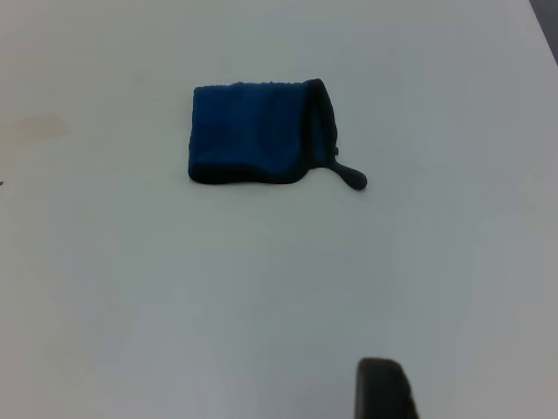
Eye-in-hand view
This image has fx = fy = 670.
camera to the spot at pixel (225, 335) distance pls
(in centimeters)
Roughly 48.6 cm.
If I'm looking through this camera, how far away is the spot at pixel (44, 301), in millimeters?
Roughly 500 mm.
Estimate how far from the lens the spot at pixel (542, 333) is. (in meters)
Roughly 0.492 m.
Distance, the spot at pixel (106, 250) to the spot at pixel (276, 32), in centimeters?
Roughly 28.8 cm.
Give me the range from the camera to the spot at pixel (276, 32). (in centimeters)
Roughly 67.2 cm.
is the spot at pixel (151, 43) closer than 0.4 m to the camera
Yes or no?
No.
